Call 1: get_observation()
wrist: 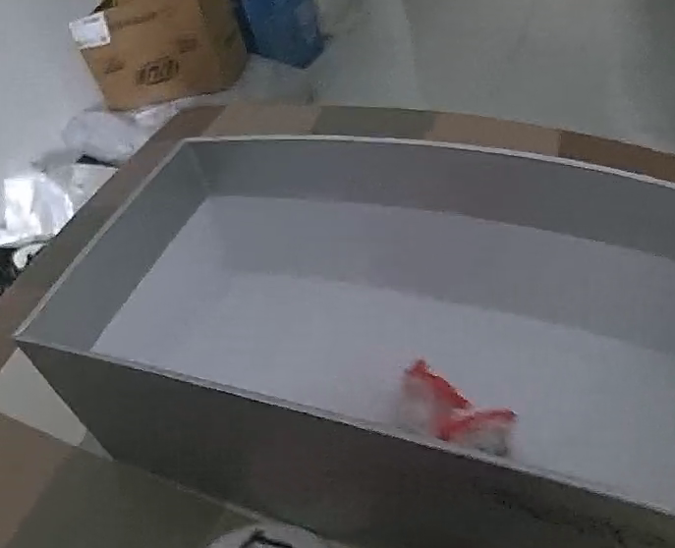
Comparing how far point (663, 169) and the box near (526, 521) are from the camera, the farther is point (663, 169).
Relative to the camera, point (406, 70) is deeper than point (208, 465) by 1.16 metres.
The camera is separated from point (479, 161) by 0.17 metres.
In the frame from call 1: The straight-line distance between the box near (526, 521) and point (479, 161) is 0.10 metres.
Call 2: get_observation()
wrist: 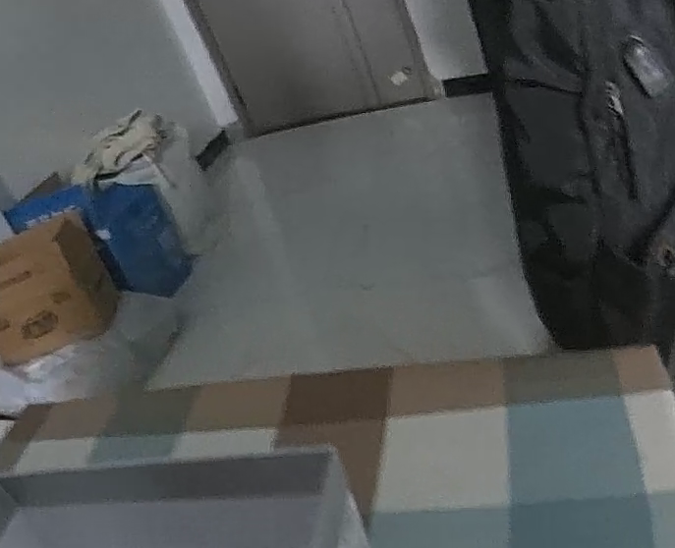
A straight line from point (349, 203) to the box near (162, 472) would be 1.50 metres long.
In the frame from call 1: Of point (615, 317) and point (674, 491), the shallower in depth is point (674, 491).
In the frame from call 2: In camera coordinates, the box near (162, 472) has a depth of 0.23 metres.
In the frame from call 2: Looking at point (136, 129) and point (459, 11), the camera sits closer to point (136, 129).
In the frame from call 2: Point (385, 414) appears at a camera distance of 0.31 metres.
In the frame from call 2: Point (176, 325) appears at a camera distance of 1.29 metres.
